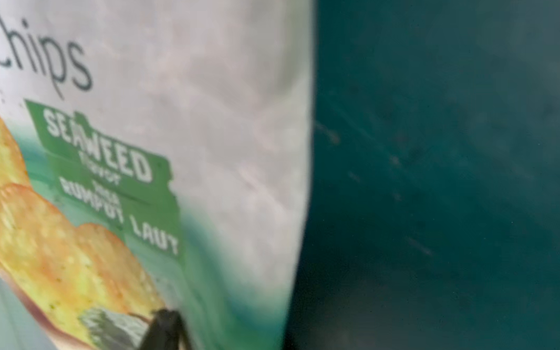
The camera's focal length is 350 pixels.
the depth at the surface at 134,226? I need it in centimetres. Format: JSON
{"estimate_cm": 7.7}
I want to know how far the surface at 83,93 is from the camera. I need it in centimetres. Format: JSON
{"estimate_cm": 6.1}
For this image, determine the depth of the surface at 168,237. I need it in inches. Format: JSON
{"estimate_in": 2.9}
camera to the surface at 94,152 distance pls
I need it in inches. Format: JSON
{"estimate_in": 2.7}
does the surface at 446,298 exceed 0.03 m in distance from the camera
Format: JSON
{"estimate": true}
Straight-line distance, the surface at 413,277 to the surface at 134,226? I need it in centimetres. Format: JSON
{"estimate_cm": 5.7}
